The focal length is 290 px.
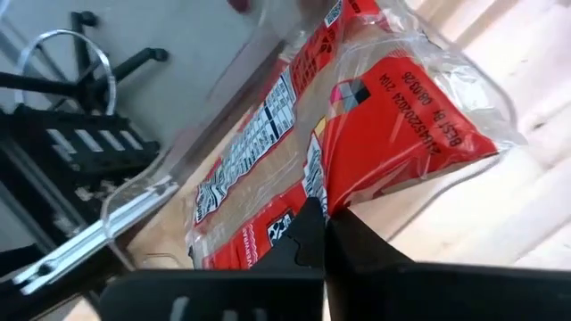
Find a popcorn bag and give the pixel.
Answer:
[392, 125]

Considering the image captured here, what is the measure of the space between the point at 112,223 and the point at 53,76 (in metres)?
1.433

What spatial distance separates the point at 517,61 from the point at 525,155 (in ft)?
0.266

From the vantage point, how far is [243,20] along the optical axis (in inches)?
44.94

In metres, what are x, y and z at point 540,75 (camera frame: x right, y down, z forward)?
(0.212, -0.072, 0.239)

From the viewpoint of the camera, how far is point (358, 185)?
0.091 m

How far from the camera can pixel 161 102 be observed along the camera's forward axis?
4.116 feet

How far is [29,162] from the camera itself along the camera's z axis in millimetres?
344

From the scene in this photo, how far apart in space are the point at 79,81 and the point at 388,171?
1.444 metres

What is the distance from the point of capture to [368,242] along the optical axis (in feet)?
0.229

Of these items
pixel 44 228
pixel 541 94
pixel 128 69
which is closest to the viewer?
pixel 541 94

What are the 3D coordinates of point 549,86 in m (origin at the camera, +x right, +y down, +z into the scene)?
(0.219, -0.063, 0.239)

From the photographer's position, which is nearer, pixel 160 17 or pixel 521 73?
pixel 521 73

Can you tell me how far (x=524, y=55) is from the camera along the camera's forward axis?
0.791 feet

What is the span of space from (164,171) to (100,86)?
44.62 inches

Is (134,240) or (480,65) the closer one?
(480,65)

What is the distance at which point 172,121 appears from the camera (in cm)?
125.0

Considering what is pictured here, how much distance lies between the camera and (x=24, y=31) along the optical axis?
134.4cm
